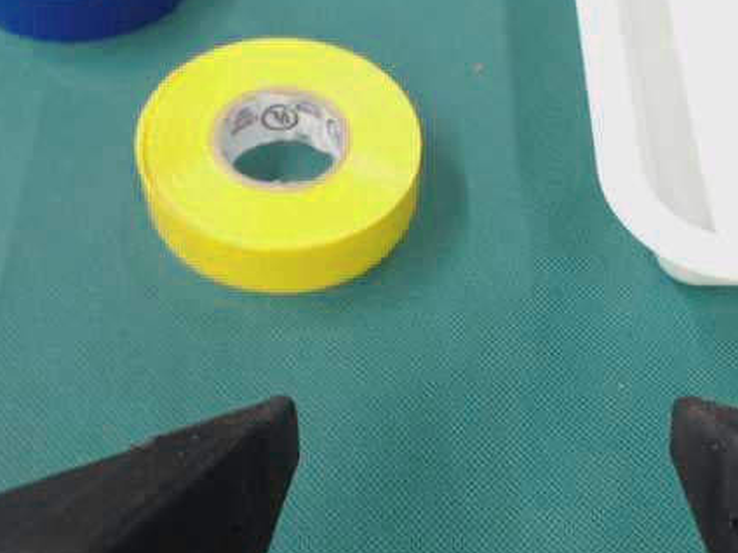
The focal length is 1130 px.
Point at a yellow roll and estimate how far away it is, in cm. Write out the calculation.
Position in the image: (188, 145)
Endpoints: (138, 166), (420, 166)
Size in the image = 420 − 138 = 282 px
Actual size ≈ 7.1 cm
Depth = focal length × actual size / size in the image = 1130 × 7.1 / 282 = 28.5 cm
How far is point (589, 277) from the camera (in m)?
0.303
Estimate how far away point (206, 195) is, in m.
0.282
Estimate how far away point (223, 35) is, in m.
0.340
